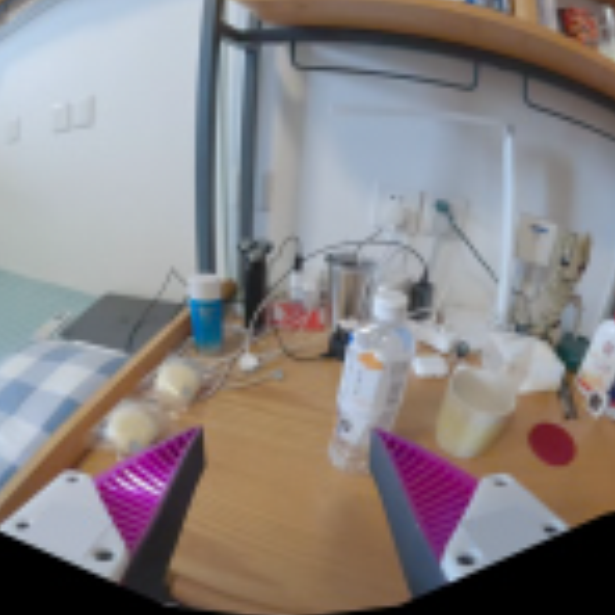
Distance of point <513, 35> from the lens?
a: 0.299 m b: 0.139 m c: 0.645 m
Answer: a
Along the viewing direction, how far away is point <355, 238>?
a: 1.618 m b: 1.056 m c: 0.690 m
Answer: c
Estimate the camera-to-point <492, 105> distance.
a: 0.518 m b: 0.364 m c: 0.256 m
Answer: a
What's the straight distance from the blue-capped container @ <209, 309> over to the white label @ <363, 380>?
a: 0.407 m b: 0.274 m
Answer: b
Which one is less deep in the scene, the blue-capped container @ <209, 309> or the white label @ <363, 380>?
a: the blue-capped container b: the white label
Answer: b
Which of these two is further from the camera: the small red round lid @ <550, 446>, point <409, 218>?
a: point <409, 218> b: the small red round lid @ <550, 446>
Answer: a
